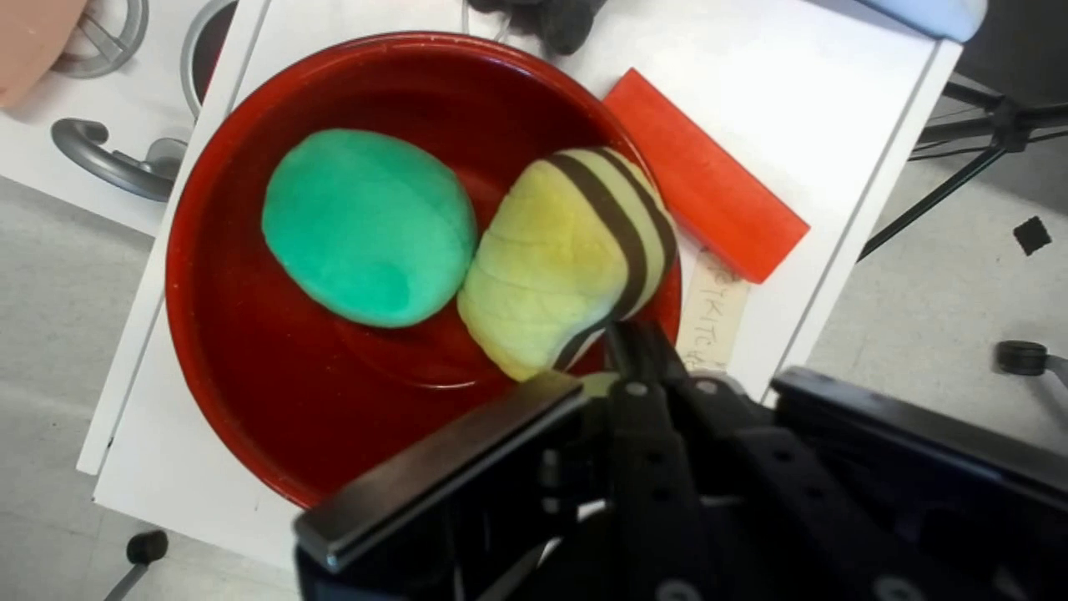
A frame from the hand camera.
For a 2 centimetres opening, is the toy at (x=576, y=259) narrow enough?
no
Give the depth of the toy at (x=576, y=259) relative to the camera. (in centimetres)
Approximately 16.0 centimetres.
